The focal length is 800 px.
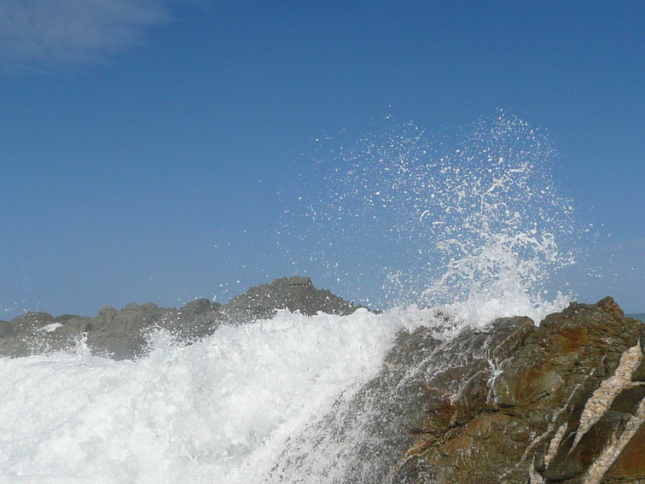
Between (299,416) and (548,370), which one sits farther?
(299,416)

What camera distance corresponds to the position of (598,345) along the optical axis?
29.0 ft

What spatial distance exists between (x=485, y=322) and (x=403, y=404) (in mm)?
1626

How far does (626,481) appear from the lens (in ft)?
24.0

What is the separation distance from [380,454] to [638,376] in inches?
117

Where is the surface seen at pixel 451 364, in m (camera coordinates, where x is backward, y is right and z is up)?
(-9.71, 1.59, -1.52)

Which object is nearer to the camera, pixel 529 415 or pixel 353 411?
pixel 529 415

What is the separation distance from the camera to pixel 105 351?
25.8m

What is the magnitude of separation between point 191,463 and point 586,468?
5.57 metres

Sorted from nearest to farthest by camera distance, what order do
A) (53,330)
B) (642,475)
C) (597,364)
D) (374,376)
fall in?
(642,475) < (597,364) < (374,376) < (53,330)

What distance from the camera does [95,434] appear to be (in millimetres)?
12028

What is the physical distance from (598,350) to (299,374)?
4342mm

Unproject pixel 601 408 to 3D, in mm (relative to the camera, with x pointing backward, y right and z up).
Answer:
(-8216, 2925, -1754)

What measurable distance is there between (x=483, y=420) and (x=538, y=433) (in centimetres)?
62

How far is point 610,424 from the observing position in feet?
25.9

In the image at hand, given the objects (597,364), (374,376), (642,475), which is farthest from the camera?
(374,376)

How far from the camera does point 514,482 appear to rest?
26.6ft

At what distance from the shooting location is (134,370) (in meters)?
13.6

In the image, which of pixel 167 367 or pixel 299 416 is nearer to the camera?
pixel 299 416

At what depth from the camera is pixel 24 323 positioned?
2967cm

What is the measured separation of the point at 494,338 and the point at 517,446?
1.66m

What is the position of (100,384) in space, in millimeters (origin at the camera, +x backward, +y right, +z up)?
(-13670, -3804, -2467)

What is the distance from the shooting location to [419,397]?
9457 mm
